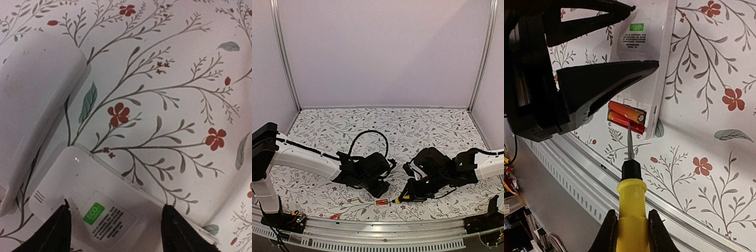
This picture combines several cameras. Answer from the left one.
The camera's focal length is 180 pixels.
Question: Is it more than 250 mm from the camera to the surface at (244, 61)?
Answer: nope

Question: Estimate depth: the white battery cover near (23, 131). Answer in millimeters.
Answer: 95 mm

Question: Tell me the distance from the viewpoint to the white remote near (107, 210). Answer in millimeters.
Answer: 95 mm

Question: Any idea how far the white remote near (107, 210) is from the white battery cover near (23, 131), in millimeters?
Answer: 68 mm

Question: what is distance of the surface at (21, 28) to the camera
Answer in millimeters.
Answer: 119 mm

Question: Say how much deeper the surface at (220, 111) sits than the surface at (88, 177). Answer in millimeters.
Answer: 27 mm

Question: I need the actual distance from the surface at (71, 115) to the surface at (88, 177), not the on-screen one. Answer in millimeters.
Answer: 43 mm

